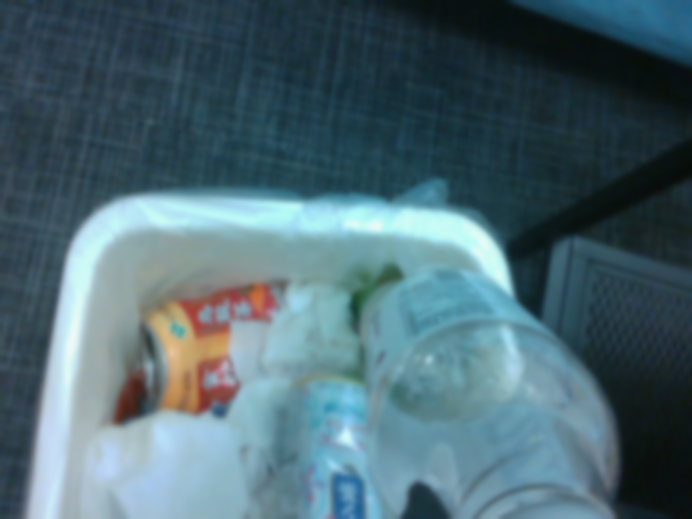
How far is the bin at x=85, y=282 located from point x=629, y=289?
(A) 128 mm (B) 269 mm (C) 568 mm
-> (C) 568 mm
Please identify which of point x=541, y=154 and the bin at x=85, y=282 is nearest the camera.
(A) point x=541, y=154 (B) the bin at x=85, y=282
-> (B) the bin at x=85, y=282
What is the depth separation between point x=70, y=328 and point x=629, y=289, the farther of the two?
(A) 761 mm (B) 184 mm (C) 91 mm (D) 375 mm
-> (D) 375 mm
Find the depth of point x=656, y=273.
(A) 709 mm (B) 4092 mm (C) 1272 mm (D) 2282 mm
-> (A) 709 mm
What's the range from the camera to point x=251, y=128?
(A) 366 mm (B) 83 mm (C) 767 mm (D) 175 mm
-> (C) 767 mm
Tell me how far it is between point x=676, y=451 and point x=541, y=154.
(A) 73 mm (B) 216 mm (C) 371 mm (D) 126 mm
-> (C) 371 mm
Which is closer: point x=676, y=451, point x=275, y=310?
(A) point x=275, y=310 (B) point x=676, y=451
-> (A) point x=275, y=310
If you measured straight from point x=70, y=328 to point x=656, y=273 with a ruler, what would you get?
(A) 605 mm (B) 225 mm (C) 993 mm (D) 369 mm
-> (A) 605 mm
